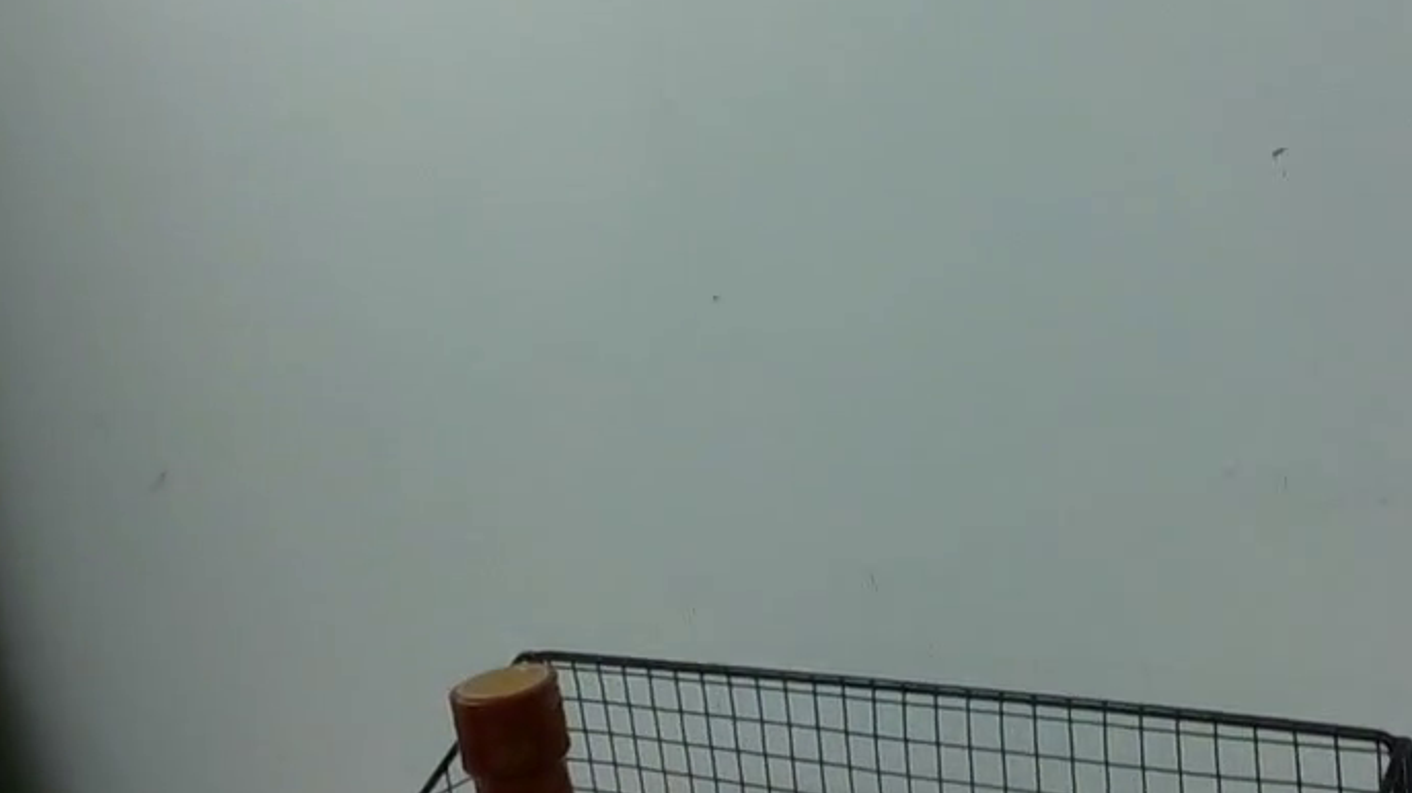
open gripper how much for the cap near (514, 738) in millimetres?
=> 32 millimetres
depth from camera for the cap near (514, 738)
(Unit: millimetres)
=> Around 554 millimetres.
